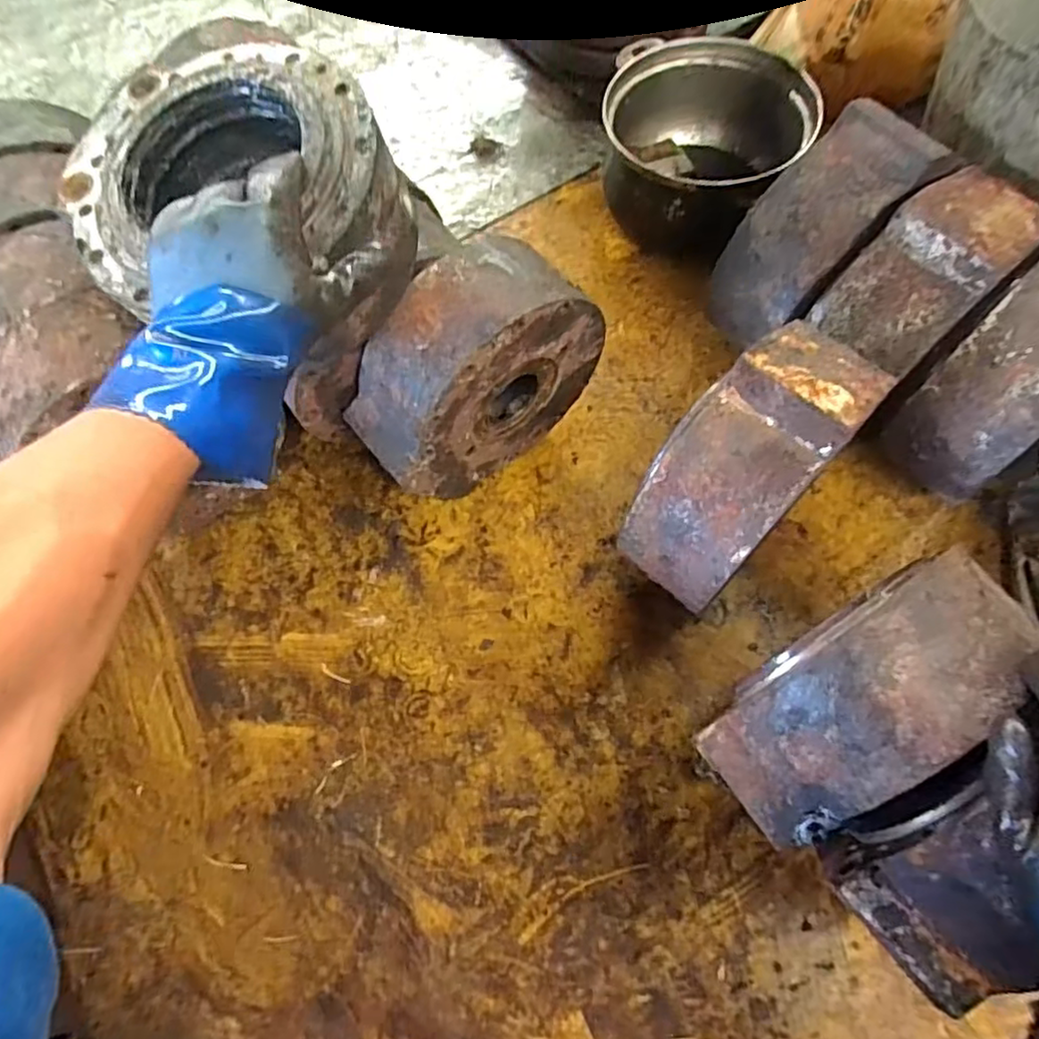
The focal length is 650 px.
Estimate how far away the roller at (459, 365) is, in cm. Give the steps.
Edge pixels: (562, 275), (377, 462)
Actual size ≈ 25.2 cm
Size in pixels = √((562 - 377)² + (462 - 275)²) = 263 px
Depth = focal length · actual size / size in pixels = 650 · 25.2 / 263 = 62.3 cm
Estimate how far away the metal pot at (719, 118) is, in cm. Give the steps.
Edge pixels: (601, 123), (823, 123)
Actual size ≈ 27.0 cm
Size in pixels = 823 - 601 = 222 px
Depth = focal length · actual size / size in pixels = 650 · 27.0 / 222 = 79.1 cm
